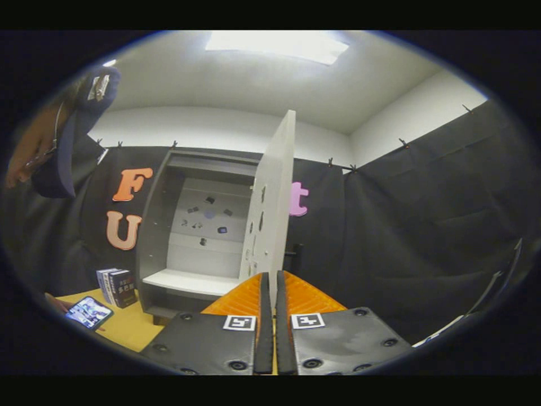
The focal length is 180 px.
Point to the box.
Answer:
[118, 287]

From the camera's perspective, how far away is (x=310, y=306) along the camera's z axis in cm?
8.2

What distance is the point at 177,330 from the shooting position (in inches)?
1.97

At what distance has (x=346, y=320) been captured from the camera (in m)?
0.059

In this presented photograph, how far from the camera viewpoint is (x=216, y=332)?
2.11 inches

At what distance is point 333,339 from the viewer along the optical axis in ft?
0.155

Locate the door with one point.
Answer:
(274,197)

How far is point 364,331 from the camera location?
48 mm

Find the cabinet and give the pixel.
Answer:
[159,225]

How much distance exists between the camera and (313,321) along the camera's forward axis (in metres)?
0.061

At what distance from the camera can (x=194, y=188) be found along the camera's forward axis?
43.4cm
